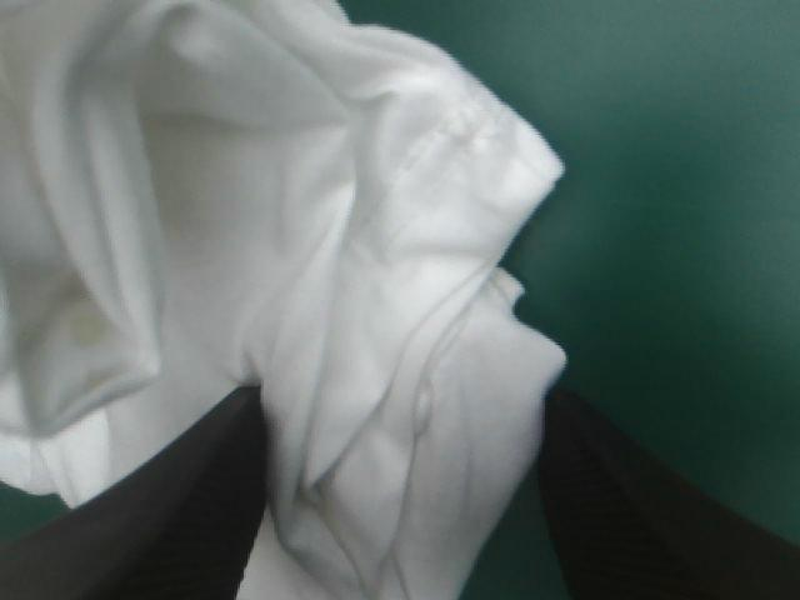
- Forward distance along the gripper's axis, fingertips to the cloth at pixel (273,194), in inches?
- 0.6 in
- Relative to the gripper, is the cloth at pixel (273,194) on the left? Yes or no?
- yes
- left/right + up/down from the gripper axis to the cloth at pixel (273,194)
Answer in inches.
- left 1.0 in / up 1.8 in
